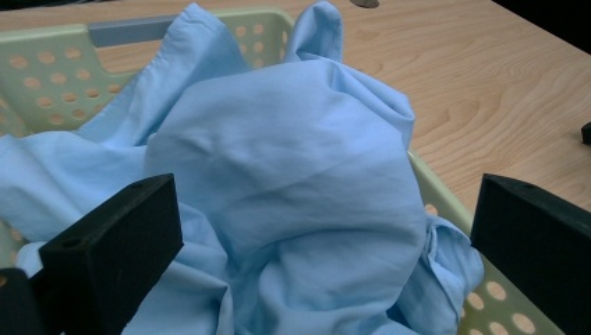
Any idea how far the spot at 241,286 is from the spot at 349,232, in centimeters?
About 7 cm, straight-line.
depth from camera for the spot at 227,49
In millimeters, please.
I'd estimate 222 mm.
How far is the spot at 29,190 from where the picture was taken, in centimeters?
15 cm from the camera.
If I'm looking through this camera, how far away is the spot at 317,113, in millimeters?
Roughly 122 mm.
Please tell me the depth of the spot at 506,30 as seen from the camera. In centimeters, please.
Looks like 48 cm.
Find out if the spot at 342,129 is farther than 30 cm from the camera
No.
